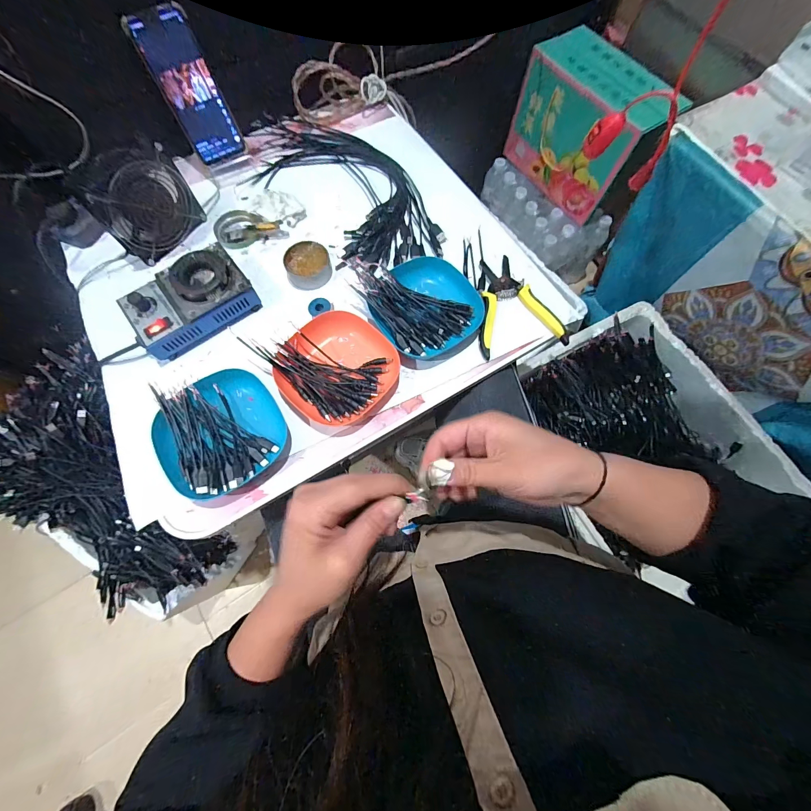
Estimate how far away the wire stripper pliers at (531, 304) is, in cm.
49.1
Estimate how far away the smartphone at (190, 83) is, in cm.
49.8
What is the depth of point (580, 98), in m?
0.777
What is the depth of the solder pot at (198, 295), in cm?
46.0
